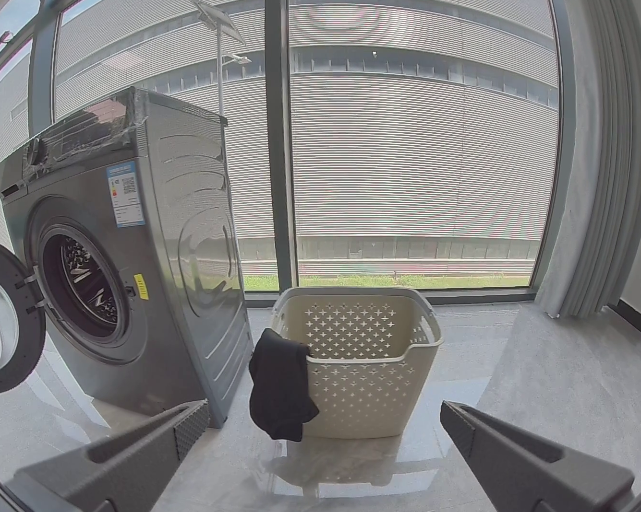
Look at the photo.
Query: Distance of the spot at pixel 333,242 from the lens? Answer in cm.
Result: 122cm.
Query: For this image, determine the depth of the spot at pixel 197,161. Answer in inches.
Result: 21in.
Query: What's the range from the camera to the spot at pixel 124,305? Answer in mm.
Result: 450mm.
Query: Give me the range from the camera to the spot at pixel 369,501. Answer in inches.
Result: 16in.
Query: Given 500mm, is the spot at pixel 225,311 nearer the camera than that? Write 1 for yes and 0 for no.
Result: 0
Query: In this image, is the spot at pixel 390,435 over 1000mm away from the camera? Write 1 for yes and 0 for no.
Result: 0
